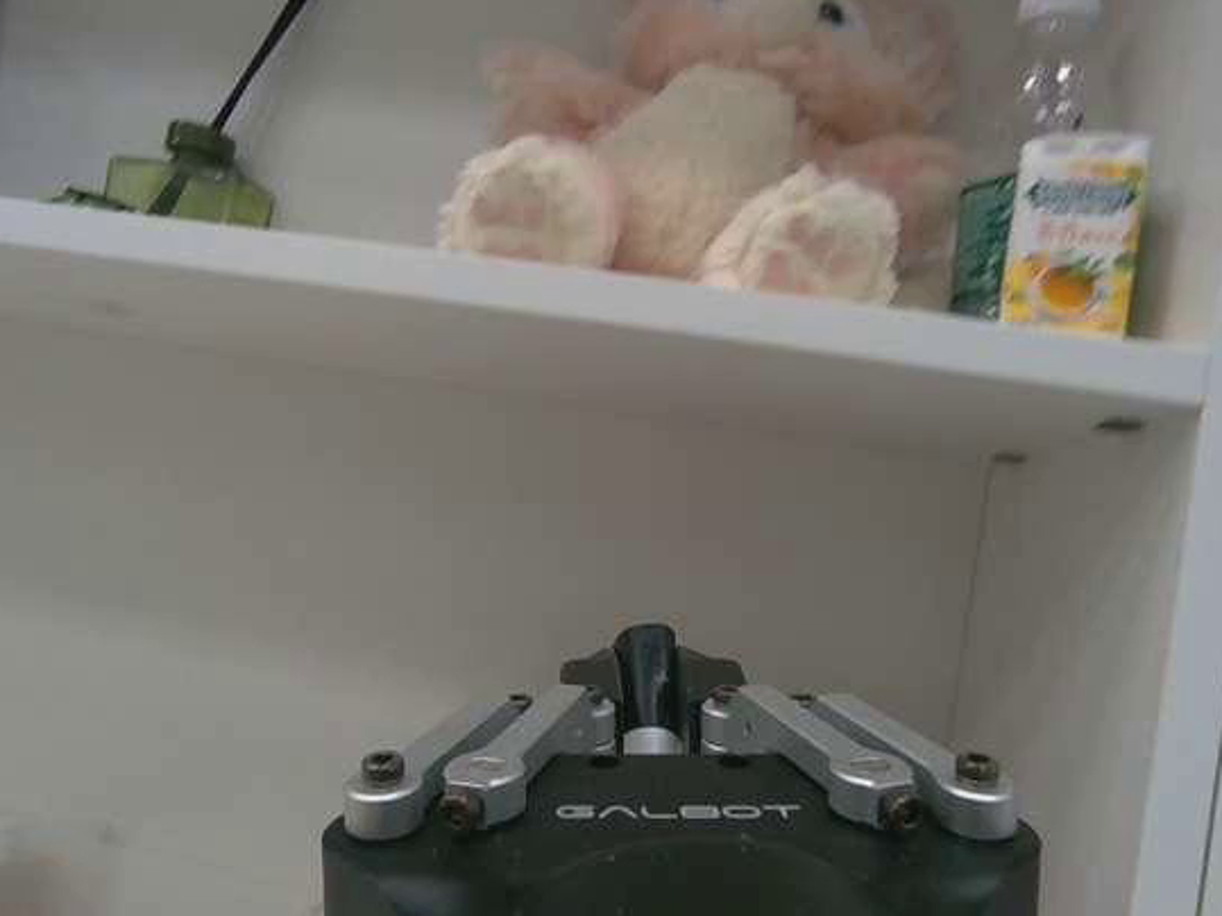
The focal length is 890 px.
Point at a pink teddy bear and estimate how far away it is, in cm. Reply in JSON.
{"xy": [753, 150], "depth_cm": 40.2}
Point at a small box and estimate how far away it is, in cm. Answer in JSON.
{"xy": [1080, 182], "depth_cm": 29.9}
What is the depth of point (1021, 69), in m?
0.361
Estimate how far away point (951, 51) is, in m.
0.471
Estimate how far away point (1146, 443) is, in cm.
29.6
